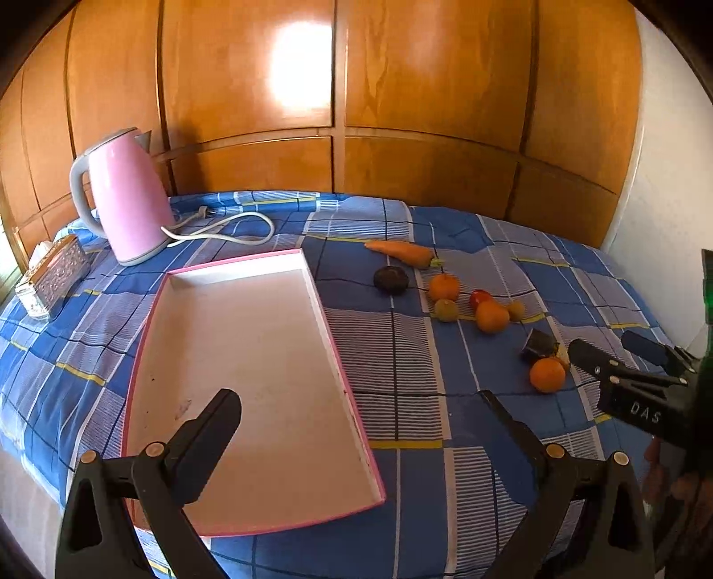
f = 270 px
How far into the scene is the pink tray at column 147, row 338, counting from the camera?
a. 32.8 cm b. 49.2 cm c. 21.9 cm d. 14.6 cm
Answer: c
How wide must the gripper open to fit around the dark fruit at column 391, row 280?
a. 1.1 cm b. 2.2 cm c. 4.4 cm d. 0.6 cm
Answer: c
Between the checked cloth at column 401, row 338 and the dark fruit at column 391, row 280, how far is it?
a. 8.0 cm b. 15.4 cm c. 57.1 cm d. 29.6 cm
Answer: a
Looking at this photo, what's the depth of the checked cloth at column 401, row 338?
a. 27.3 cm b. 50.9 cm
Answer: a
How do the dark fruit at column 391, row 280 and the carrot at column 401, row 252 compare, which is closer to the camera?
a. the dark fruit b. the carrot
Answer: a
